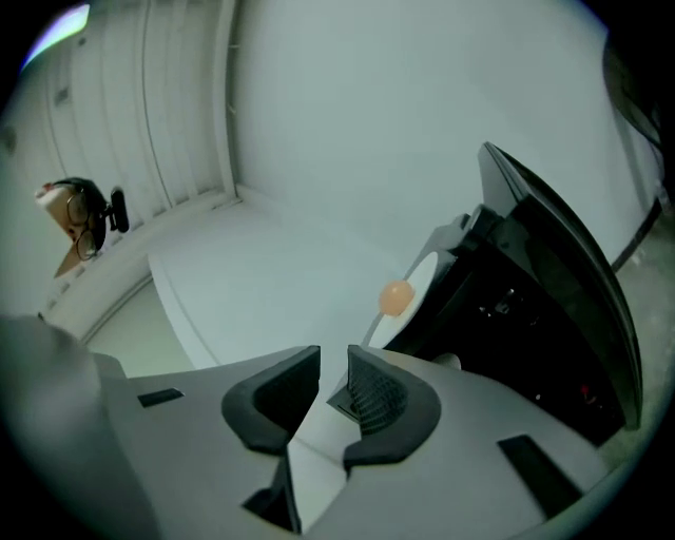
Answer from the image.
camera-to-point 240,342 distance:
0.639 metres
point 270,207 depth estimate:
1.235 metres
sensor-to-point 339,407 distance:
0.247 metres
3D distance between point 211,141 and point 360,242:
1.555 metres
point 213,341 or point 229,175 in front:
point 213,341
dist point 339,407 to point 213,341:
0.702 metres
